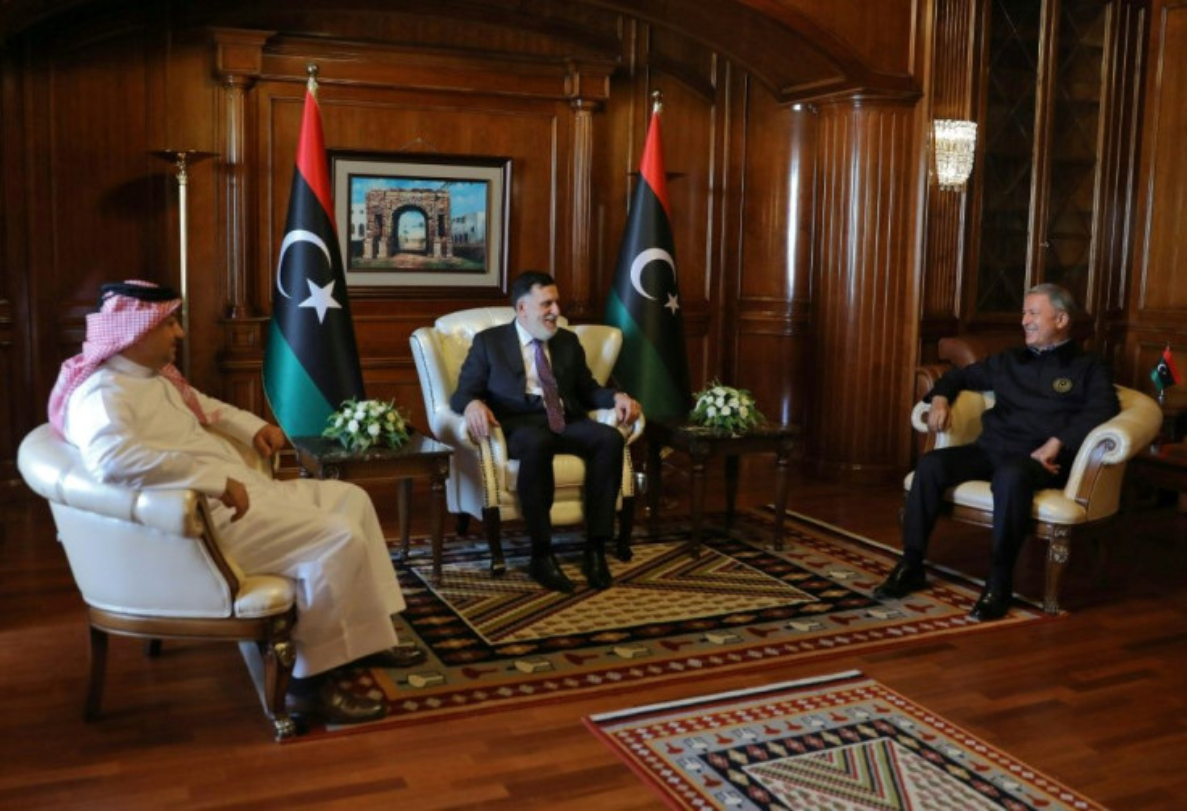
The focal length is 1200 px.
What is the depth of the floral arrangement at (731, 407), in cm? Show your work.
Edge pixels: (689, 416), (763, 416)
Real span ≈ 31.3 cm
Apparent span = 763 - 689 = 74 px
Distance = focal length × real span / apparent span = 1200 × 31.3 / 74 = 507.6 cm
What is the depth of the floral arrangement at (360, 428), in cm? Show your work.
Edge pixels: (321, 435), (410, 430)
Real span ≈ 33.7 cm
Apparent span = √((410 - 321)² + (435 - 430)²) = 89 px
Distance = focal length × real span / apparent span = 1200 × 33.7 / 89 = 454.4 cm
